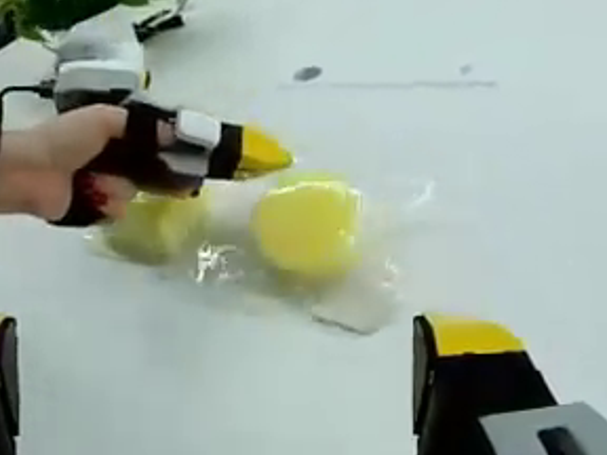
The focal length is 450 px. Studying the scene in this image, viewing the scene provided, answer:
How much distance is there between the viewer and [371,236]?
0.345 meters

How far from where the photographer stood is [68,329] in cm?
33.0

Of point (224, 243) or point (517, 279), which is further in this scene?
point (224, 243)

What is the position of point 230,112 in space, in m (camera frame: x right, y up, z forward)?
(-0.091, 0.145, 0.545)

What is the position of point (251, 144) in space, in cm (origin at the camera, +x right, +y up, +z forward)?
(-3.8, 6.1, 32.2)

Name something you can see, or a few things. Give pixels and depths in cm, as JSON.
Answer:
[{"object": "white table", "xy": [591, 177], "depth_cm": 32.0}]

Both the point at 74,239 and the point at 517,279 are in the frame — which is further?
the point at 74,239

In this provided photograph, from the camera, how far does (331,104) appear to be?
503 millimetres

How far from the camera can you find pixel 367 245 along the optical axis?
1.114 feet

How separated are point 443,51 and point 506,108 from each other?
0.162 m

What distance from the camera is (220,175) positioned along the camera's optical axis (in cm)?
33.0

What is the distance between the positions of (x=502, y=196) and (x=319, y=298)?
0.166m

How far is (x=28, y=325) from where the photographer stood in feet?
1.114

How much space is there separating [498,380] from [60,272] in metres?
0.407

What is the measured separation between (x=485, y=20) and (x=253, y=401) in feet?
1.937

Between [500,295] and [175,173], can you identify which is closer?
[500,295]

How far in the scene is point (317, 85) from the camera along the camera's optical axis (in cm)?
54.6

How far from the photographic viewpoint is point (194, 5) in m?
1.035
